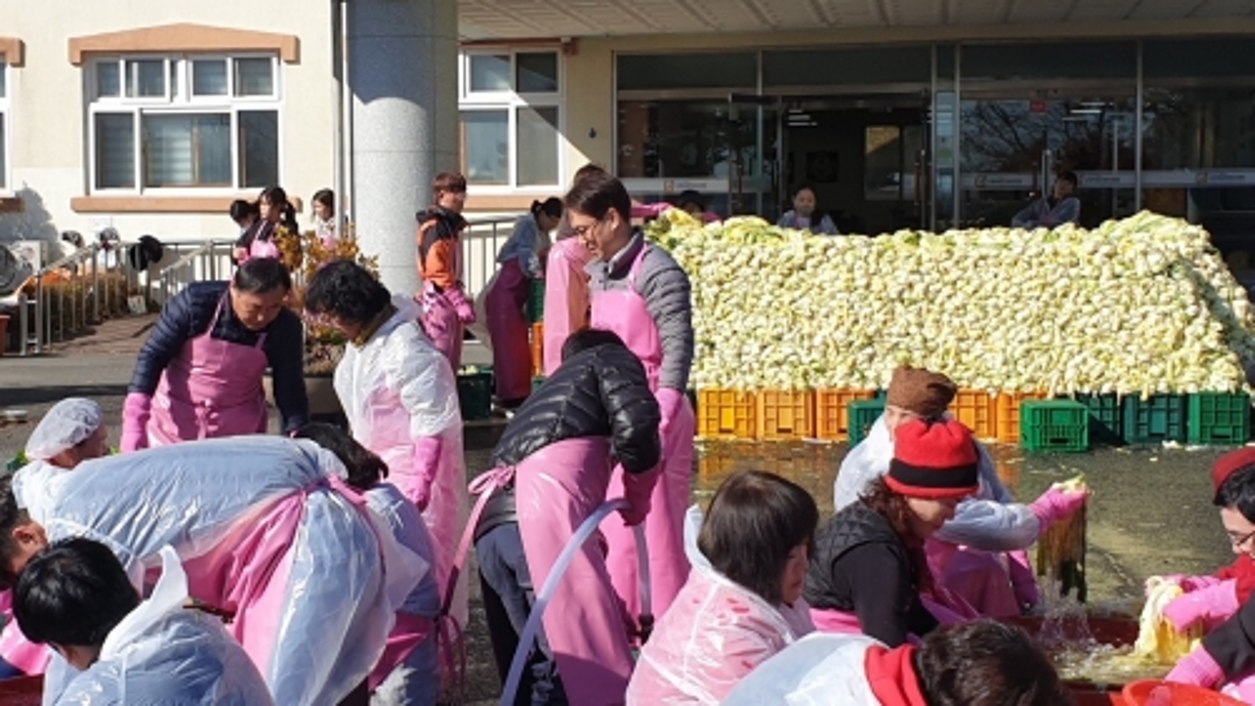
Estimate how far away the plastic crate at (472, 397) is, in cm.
1421.9
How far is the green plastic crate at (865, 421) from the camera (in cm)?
1341.4
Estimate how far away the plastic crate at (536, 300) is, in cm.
1639.1
